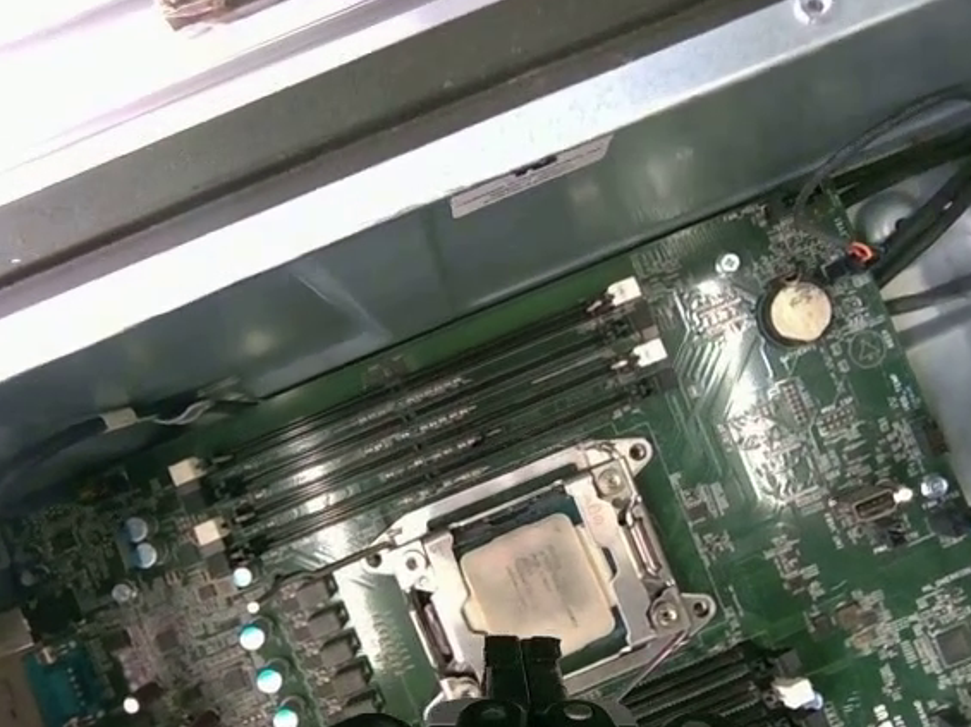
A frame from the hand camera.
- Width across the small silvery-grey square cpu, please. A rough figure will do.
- about 5 cm
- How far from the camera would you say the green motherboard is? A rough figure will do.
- about 23 cm
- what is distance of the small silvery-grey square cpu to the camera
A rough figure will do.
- about 22 cm
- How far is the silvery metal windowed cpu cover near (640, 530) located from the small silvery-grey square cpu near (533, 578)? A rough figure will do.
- about 4 cm
